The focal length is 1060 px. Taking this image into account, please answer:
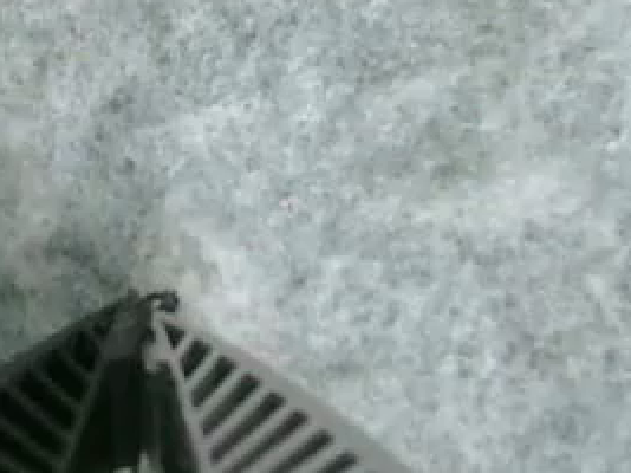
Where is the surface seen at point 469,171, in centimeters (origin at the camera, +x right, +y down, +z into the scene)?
(1.9, -0.8, 13.7)

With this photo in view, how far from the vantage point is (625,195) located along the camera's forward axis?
0.451 feet

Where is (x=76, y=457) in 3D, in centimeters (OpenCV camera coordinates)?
(-2.3, 2.1, 10.3)

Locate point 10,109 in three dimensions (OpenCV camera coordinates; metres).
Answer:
(-0.040, -0.016, 0.135)

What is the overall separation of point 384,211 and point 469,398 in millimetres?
25

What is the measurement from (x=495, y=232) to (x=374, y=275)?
16mm

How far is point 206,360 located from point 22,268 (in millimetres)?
34

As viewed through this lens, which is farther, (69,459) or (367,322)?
(367,322)

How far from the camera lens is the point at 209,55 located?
0.14 metres

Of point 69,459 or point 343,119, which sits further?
point 343,119

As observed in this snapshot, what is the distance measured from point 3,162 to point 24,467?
4.7 cm

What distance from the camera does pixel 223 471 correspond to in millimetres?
99

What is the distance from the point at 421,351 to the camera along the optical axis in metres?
0.14

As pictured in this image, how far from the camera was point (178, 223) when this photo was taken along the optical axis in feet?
0.45

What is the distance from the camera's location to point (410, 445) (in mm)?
137

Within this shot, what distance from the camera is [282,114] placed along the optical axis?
0.448ft

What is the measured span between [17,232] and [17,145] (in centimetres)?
1.1

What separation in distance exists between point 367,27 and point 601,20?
2.9 centimetres

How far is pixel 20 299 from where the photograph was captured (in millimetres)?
135

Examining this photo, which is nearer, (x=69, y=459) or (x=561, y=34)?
(x=69, y=459)

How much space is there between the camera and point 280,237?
5.37 inches
